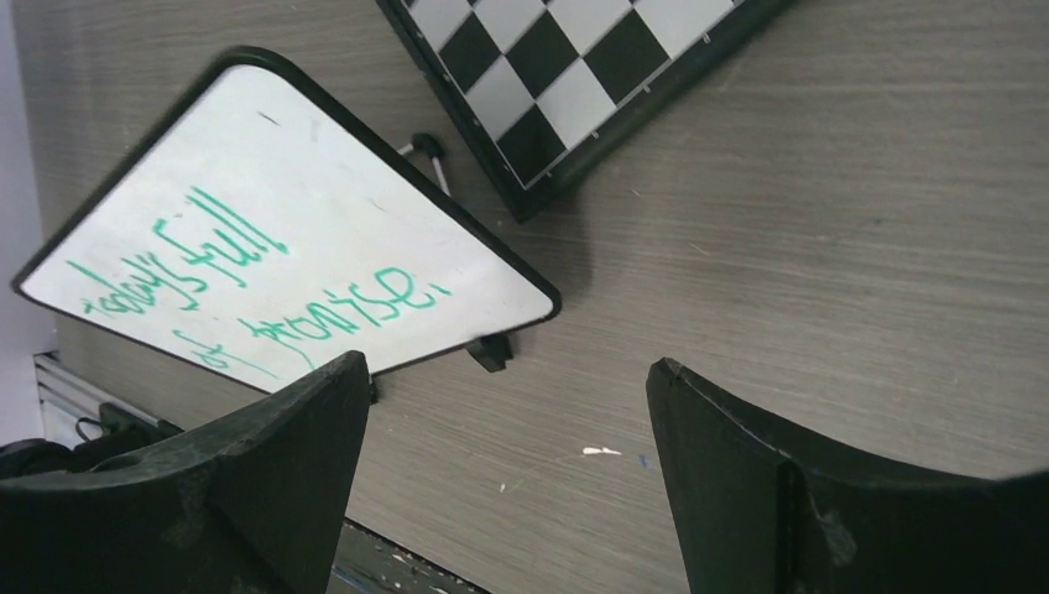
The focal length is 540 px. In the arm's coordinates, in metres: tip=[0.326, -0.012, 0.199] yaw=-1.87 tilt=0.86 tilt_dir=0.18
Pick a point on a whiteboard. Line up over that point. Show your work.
Whiteboard: at (267, 250)
Where the gripper would land: (665, 296)
Offset right in the picture ≈ -0.182 m
Offset up in the picture ≈ 0.029 m
Picture right, in the arm's axes = (cos(yaw), sin(yaw)) = (cos(-1.87), sin(-1.87)) = (-0.295, -0.956)
Picture up, in the arm's axes = (-sin(yaw), cos(yaw)) = (0.956, -0.295)
Move = offset right × picture right + offset up × picture up = -0.182 × (-0.295, -0.956) + 0.029 × (0.956, -0.295) = (0.081, 0.165) m
Target = tip + move = (0.326, -0.012) + (0.081, 0.165) = (0.407, 0.153) m
Distance to move = √(0.081² + 0.165²) = 0.184 m
Lined up before the move (within 0.02 m)? 0.184 ≥ 0.02, so no
